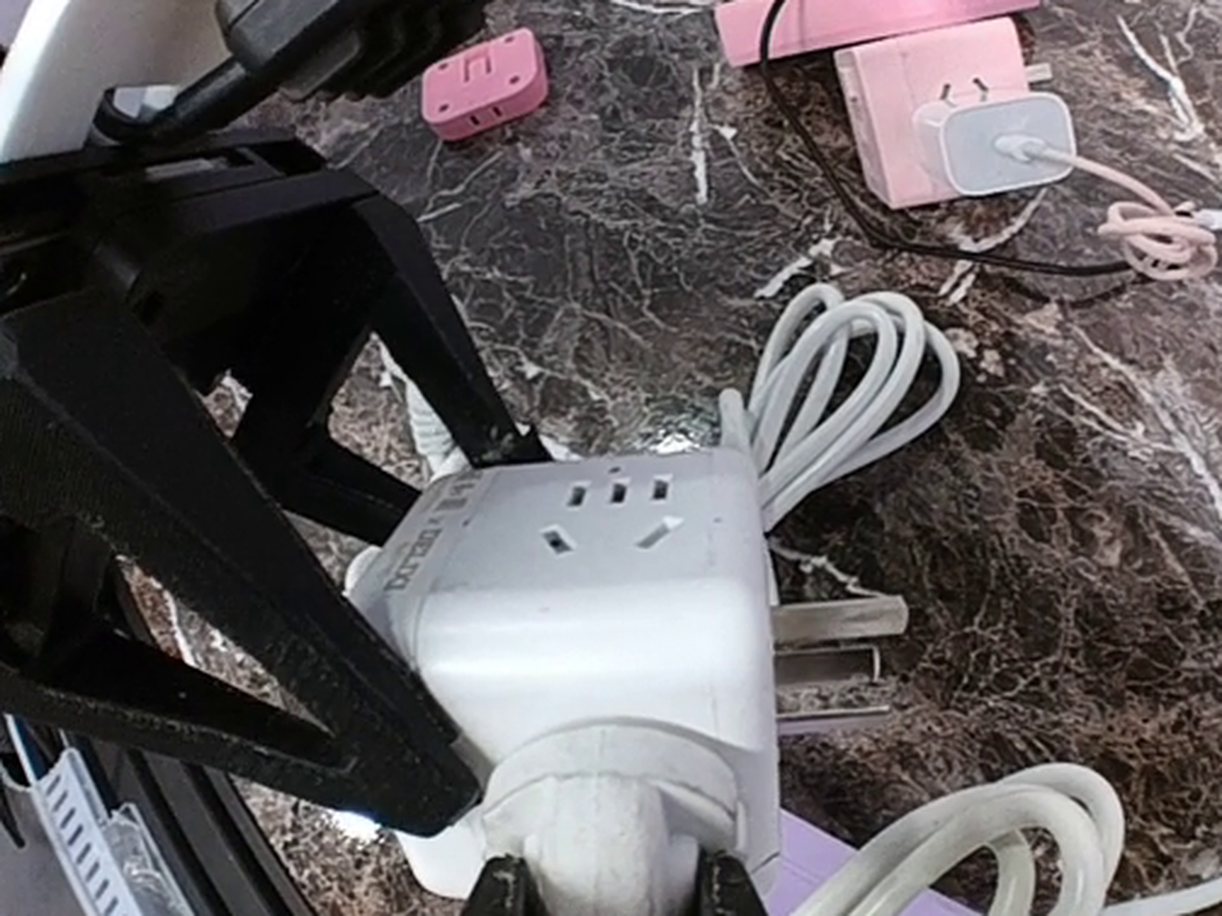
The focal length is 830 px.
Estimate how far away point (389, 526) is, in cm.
16.5
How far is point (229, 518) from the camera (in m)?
0.084
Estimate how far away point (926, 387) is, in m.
0.281
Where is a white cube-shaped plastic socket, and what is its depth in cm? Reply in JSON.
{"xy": [596, 591], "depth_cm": 9.8}
